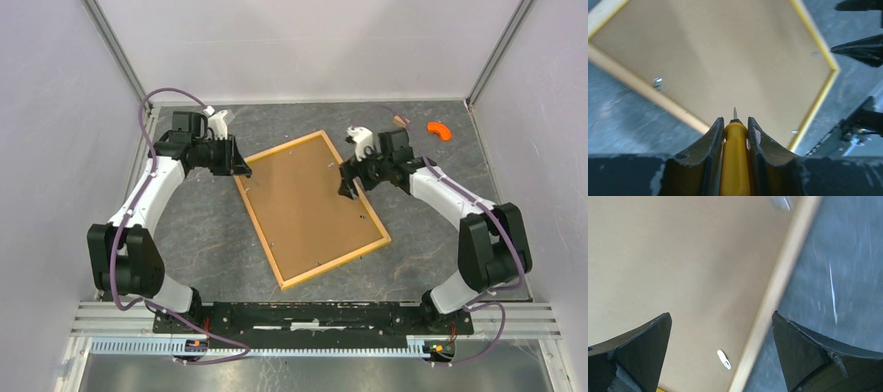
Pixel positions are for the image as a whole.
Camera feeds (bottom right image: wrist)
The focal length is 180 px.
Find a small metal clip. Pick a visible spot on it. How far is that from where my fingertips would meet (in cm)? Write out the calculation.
Where the fingertips would meet: at (721, 316), depth ≈ 15.0 cm
Small metal clip: at (724, 359), depth ≈ 24.0 cm
Ahead = object depth - fingertip depth = 24.0 - 15.0 = 9.0 cm
Right of the fingertips ≈ 0.3 cm
Down from the fingertips ≈ 6.8 cm
Total distance = sqrt(ahead^2 + right^2 + down^2) = sqrt(9.0^2 + 0.3^2 + 6.8^2) = 11.3 cm
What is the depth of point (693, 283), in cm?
24.0
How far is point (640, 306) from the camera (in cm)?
25.7
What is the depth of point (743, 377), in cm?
23.4
